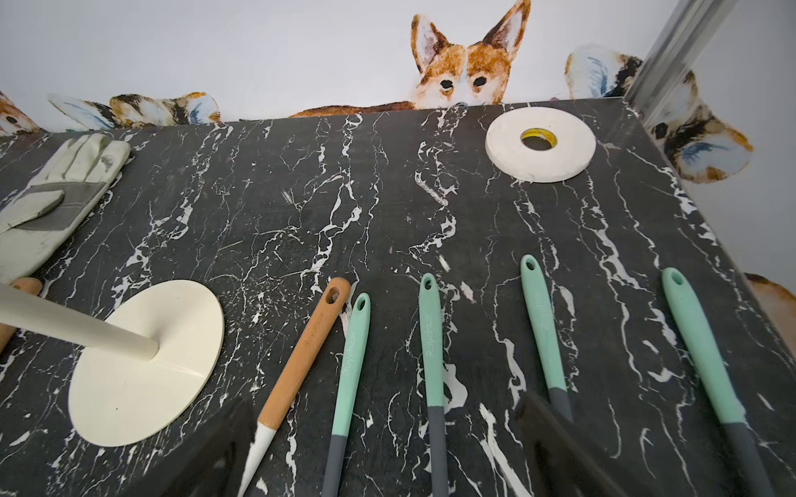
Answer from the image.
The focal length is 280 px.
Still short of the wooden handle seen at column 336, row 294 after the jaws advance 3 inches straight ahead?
Yes.

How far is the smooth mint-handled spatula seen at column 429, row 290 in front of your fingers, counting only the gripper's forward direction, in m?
Approximately 0.148 metres.

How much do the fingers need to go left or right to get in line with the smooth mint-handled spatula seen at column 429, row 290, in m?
0.037 metres right.

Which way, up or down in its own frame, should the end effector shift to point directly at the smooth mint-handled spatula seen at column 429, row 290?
Shift down.

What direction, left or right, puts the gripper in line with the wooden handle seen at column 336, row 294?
The wooden handle seen at column 336, row 294? left.

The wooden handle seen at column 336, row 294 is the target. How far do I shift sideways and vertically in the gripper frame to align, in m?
Go 0.050 metres left and 0.064 metres down.

